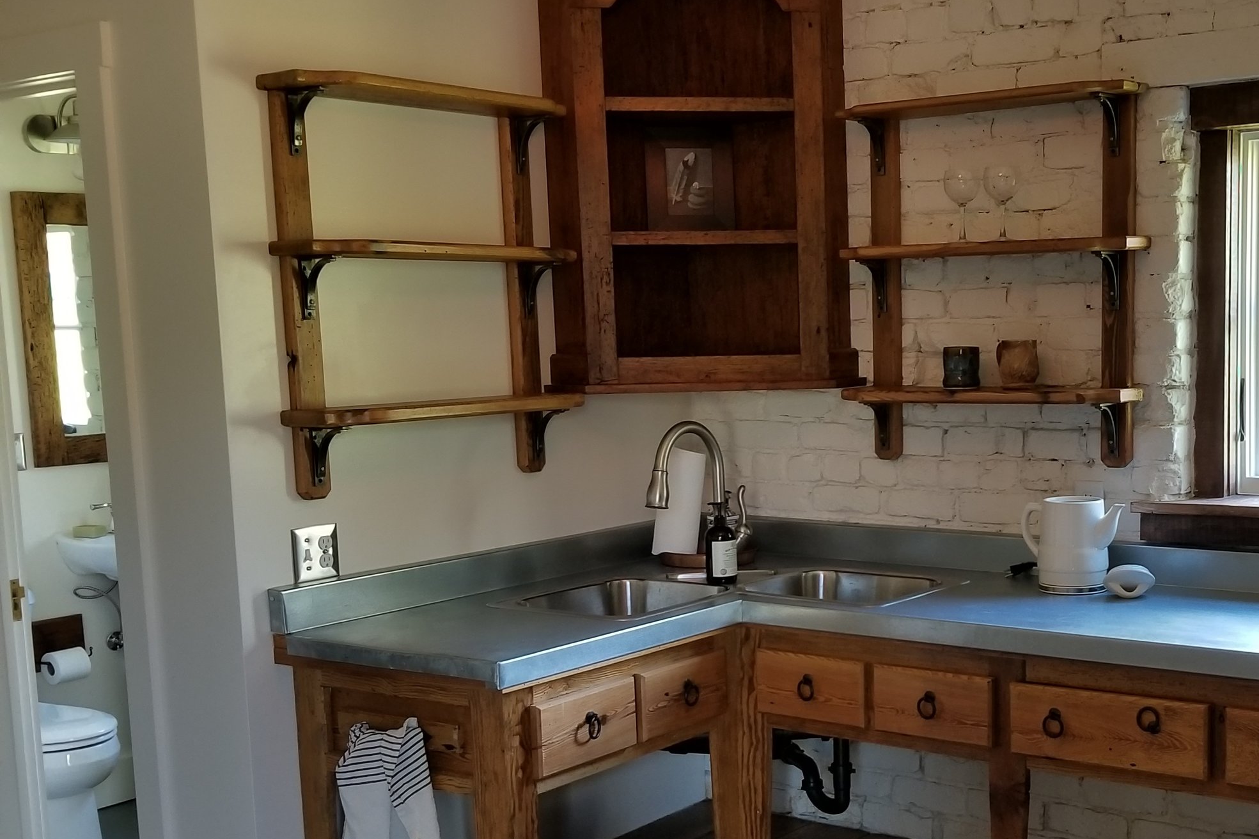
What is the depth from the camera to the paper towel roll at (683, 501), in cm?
397.9
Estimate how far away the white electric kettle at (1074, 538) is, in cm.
349.0
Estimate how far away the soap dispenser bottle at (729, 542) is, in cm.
381.4
